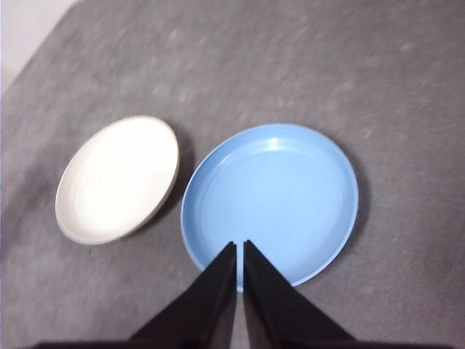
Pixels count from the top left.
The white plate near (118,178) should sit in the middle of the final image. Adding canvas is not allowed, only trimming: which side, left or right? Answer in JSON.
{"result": "right"}

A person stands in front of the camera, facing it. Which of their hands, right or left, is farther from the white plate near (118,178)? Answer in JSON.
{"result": "left"}

